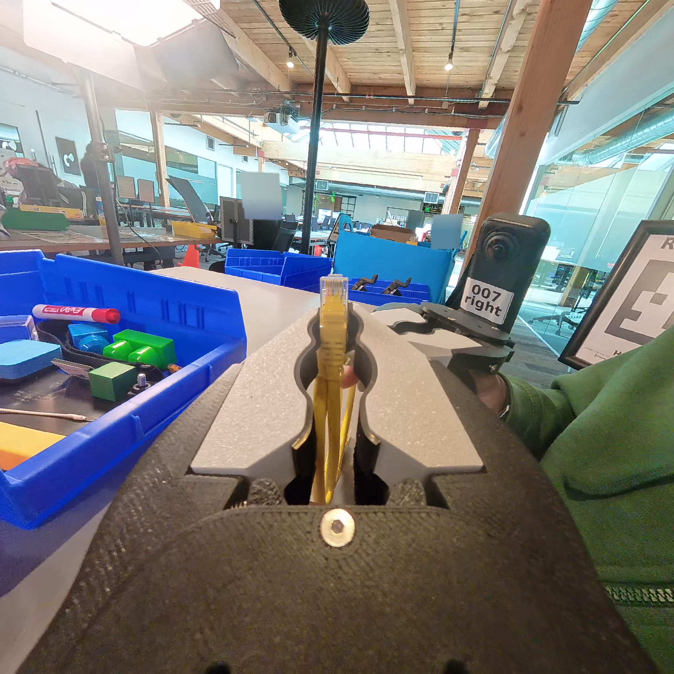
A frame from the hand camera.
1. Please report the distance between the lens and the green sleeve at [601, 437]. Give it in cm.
About 23.4 cm
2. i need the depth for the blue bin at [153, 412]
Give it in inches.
About 8.1 in
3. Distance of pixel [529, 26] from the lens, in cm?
About 326.8 cm
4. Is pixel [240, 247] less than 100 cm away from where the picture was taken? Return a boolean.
False
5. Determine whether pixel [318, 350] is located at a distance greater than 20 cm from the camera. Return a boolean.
False
